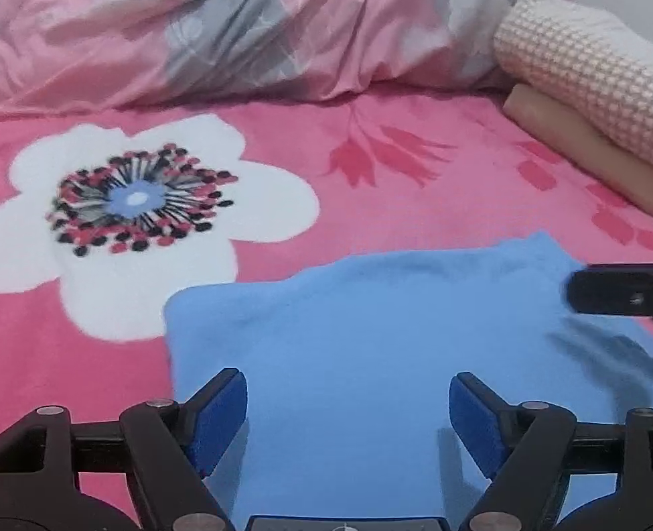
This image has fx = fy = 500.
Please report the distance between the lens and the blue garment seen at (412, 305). Around 225 millimeters
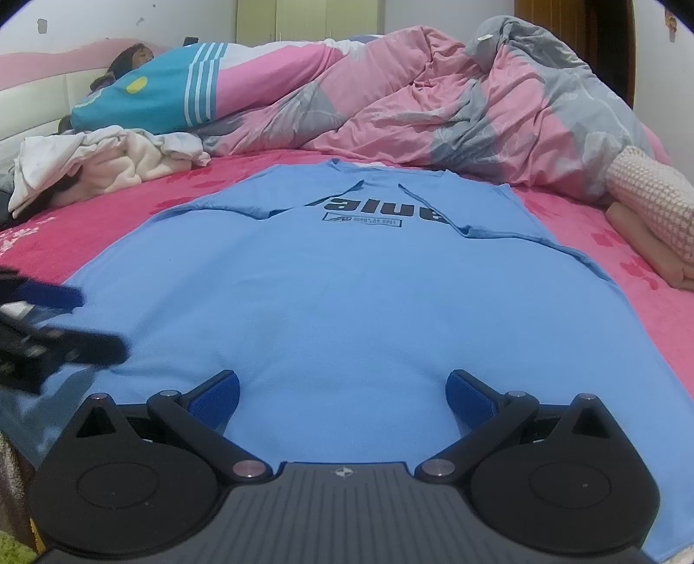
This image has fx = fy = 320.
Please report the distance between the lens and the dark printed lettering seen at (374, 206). Around 362 millimeters
